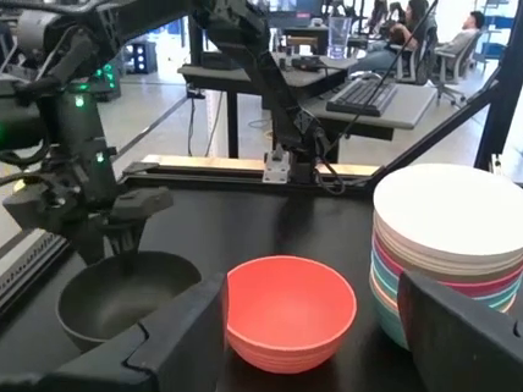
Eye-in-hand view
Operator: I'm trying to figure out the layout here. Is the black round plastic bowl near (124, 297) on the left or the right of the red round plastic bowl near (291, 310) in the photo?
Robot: left
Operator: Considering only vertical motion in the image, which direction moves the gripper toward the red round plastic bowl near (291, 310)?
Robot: down
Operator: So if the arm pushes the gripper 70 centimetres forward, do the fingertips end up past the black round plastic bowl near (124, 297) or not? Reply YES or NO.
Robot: YES
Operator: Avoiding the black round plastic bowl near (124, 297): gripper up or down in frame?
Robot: up
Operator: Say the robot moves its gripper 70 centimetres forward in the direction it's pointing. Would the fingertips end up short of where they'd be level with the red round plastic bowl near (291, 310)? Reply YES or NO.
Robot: NO
